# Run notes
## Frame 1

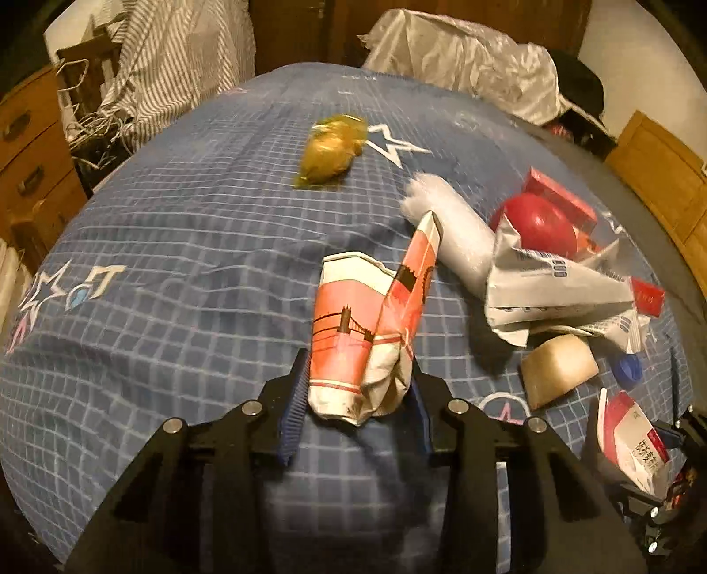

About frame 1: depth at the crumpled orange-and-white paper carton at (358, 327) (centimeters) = 10.0
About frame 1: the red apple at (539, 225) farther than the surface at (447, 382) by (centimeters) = 3.8
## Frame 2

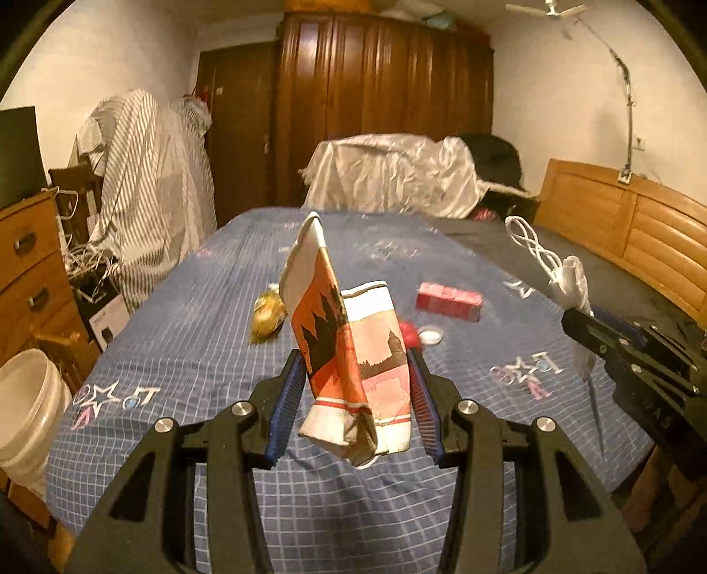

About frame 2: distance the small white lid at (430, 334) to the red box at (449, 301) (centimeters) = 10.2
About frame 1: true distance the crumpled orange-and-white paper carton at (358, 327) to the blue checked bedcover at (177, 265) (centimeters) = 12.5
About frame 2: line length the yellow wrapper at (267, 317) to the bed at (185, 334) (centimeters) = 14.3
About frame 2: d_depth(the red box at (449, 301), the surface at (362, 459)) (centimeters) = 40.9
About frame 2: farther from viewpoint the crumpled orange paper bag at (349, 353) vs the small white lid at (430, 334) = small white lid
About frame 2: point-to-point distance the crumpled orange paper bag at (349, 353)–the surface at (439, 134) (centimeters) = 241.1
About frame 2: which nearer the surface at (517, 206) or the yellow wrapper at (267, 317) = yellow wrapper at (267, 317)
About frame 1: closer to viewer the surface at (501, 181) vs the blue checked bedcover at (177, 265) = blue checked bedcover at (177, 265)
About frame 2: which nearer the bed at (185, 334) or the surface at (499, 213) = bed at (185, 334)
